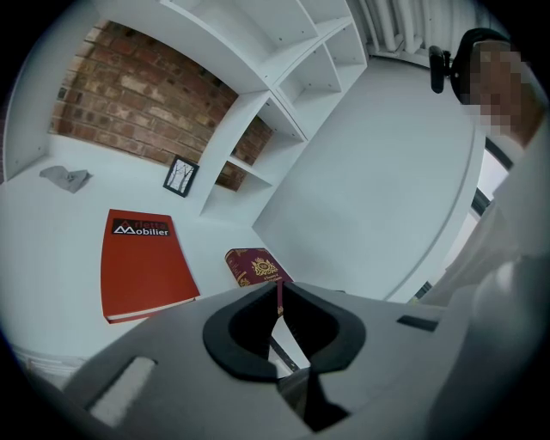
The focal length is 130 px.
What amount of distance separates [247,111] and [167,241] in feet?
1.476

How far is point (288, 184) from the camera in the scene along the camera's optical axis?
0.967 meters

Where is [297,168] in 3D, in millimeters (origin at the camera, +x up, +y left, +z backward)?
(383, -148, -936)

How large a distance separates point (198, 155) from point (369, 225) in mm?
988

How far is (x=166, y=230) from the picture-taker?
27.1 cm

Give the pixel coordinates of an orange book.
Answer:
(141, 262)

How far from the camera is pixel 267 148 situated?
2.165ft

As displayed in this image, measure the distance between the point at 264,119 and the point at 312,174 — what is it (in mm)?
484

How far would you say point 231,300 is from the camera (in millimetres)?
71

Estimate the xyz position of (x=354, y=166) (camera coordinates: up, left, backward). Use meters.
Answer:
(0.335, -0.478, -0.714)

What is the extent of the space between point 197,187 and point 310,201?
2.191ft

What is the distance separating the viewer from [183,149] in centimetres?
49.1

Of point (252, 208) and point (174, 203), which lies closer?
point (174, 203)

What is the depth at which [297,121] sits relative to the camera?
0.439 metres

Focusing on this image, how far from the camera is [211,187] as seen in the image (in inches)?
16.16

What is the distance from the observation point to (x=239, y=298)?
7.4cm

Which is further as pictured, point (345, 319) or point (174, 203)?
point (174, 203)

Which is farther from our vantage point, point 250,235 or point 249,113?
point 250,235
